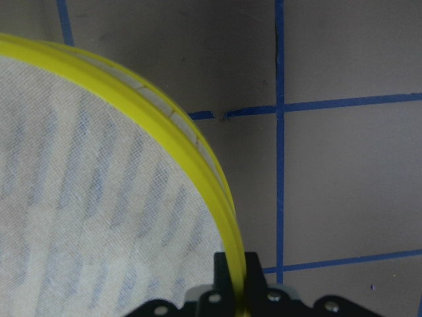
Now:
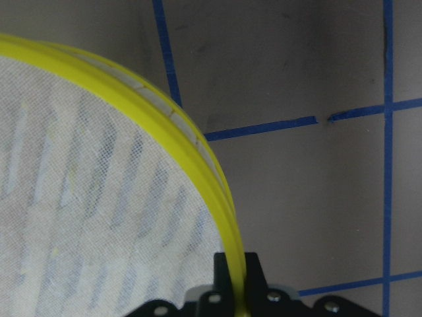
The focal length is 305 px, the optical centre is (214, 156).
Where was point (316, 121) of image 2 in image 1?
[213, 116]
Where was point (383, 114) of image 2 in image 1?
[275, 114]
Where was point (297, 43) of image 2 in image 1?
[194, 41]
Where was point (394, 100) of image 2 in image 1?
[285, 102]
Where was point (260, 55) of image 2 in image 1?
[158, 48]
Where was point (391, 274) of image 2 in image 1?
[284, 264]
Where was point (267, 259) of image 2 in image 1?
hidden
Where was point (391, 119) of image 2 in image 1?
[283, 120]
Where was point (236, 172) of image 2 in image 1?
hidden
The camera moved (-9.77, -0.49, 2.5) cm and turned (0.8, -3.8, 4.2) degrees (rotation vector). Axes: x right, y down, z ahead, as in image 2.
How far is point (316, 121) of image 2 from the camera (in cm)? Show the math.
Match in image 1: (213, 116)
Lens distortion: small
Corrected for the turn = (213, 116) rotated by (-0.8, 3.8, -4.2) degrees = (230, 120)
Parallax in x = 230 − 316 = -86 px
Pixels from centre = 230 − 214 = 16 px
Depth = (focal length × move right − pixels from centre × move ahead) / parallax = (305 × (-9.77) − 16 × 2.5) / (-86) = (-2979.85 − 40) / (-86) = -3019.85 / (-86) = 35.1 cm
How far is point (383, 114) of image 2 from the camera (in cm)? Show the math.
Match in image 1: (275, 114)
Lens distortion: small
Corrected for the turn = (275, 114) rotated by (-0.8, 3.8, -4.2) degrees = (293, 113)
Parallax in x = 293 − 383 = -90 px
Pixels from centre = 293 − 214 = 79 px
Depth = (focal length × move right − pixels from centre × move ahead) / parallax = (305 × (-9.77) − 79 × 2.5) / (-90) = (-2979.85 − 197.5) / (-90) = -3177.35 / (-90) = 35.3 cm
